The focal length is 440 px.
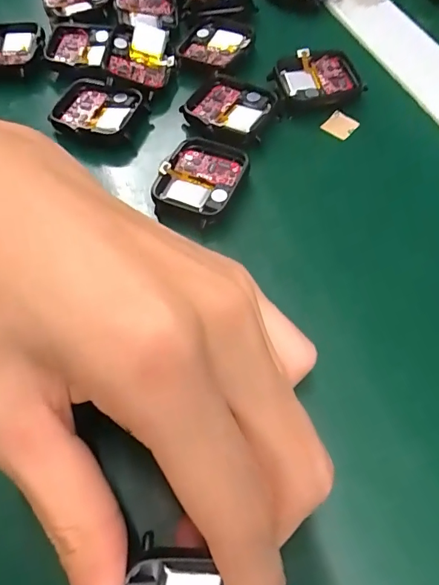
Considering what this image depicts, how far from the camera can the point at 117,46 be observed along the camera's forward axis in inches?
9.54

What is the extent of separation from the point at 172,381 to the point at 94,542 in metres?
0.05

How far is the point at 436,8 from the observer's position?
0.30m

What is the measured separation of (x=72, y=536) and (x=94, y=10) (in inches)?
11.44

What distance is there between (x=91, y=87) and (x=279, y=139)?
105 mm

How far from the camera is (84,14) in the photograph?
0.27 metres

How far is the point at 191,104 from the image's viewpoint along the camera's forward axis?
0.23 metres

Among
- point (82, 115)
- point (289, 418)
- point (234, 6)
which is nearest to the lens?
point (289, 418)

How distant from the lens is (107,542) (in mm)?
113

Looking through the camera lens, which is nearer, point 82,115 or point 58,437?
point 58,437

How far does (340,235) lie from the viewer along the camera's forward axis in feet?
0.81

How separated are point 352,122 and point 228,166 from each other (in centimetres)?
7.3

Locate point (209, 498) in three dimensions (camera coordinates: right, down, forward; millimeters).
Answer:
(-2, 47, 100)

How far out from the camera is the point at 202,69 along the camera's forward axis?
243mm

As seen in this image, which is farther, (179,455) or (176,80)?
(176,80)

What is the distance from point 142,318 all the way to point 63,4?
0.28 metres

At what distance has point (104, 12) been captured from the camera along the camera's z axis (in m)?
0.27

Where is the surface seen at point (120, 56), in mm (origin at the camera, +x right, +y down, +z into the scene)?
(-55, -130, 242)

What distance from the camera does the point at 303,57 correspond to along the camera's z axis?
0.24 m

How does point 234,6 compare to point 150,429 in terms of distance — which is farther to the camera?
point 234,6

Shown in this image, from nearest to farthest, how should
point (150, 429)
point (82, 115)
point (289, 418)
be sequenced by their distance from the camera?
1. point (150, 429)
2. point (289, 418)
3. point (82, 115)

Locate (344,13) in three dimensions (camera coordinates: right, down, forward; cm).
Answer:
(8.1, -18.0, 28.5)

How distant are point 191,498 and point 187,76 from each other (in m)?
0.22
